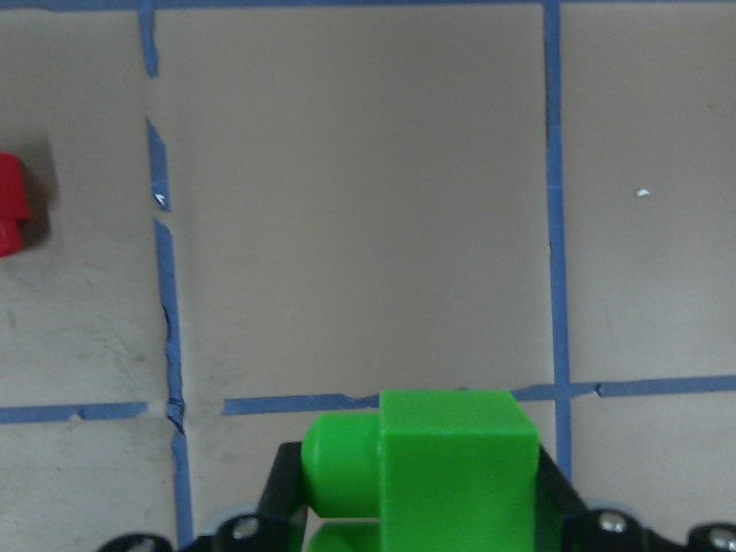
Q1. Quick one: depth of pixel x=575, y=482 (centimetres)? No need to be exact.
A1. 34

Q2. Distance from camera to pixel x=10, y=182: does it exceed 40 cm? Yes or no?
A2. no

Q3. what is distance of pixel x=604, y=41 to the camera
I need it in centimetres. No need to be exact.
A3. 32

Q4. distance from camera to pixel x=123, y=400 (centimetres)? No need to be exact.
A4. 32

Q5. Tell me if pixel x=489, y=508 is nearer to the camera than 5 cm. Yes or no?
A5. no

